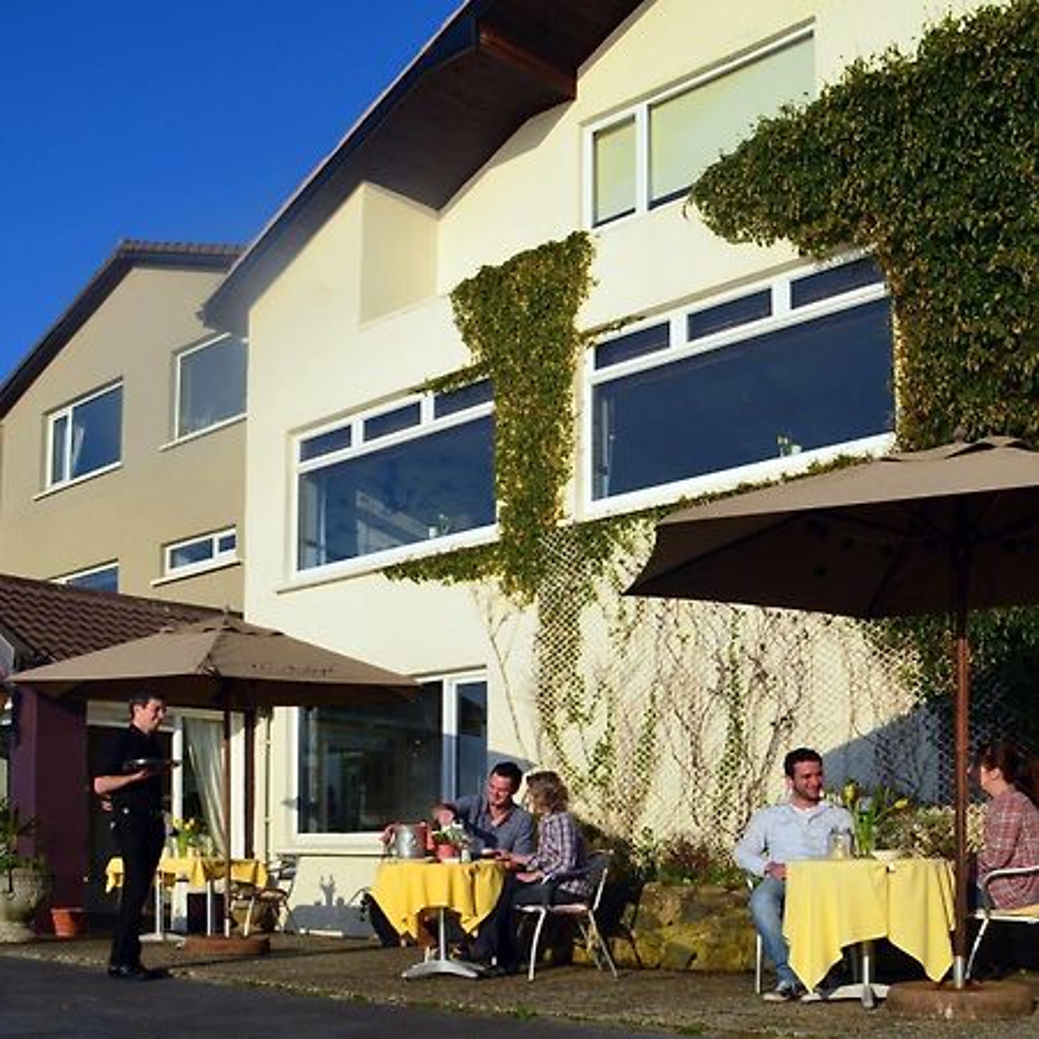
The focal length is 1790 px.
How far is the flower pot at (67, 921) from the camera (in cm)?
1476.6
